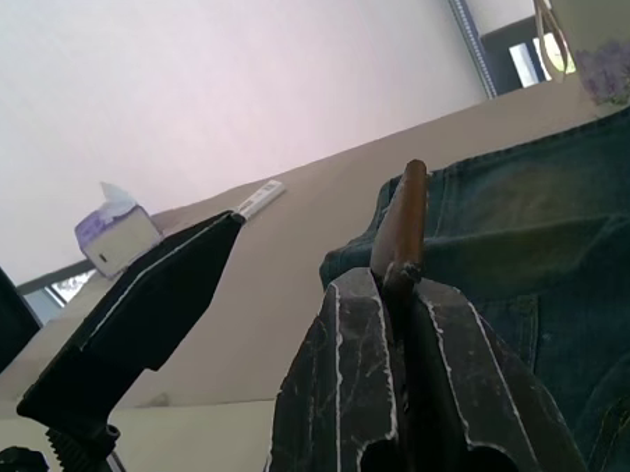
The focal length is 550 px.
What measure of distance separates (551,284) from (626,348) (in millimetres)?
69

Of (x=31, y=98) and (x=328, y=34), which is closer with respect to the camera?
(x=328, y=34)

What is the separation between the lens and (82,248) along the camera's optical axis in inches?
30.77

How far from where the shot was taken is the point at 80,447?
0.553ft

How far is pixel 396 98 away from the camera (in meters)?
0.84

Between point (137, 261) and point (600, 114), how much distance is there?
41.9 cm

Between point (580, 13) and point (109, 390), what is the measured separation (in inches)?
16.42

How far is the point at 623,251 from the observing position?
0.30 metres

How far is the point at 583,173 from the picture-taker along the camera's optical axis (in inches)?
15.48

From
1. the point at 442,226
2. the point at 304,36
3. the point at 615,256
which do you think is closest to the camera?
the point at 615,256

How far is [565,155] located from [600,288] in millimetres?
164

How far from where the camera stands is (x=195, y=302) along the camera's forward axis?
0.18m

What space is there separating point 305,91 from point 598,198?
23.29 inches

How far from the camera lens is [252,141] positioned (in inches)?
37.67

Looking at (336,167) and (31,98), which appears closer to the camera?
(336,167)

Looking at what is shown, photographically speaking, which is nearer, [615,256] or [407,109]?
[615,256]

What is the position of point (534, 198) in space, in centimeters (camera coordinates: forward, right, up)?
(40.3, 16.5, 2.8)

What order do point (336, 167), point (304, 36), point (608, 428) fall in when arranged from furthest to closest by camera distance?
point (304, 36), point (336, 167), point (608, 428)

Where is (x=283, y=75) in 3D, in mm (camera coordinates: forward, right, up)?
(871, -49, 254)

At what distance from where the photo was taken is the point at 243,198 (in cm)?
77.6

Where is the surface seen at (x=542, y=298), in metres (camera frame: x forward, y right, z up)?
(0.318, 0.136, -0.038)

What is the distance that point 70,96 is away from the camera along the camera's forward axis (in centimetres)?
102.1

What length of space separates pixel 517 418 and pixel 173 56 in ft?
3.09
